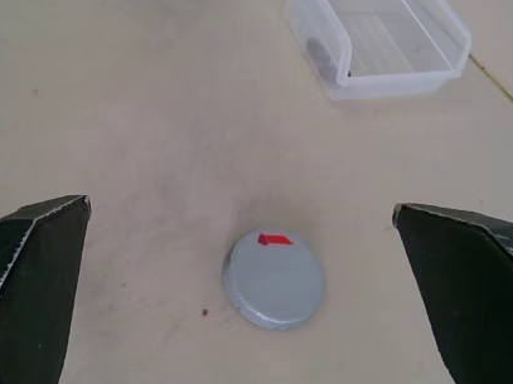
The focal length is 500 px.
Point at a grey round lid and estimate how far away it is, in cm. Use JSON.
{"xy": [275, 283], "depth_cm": 22.9}
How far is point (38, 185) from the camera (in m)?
0.243
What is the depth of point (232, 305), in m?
0.229
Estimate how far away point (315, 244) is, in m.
0.257
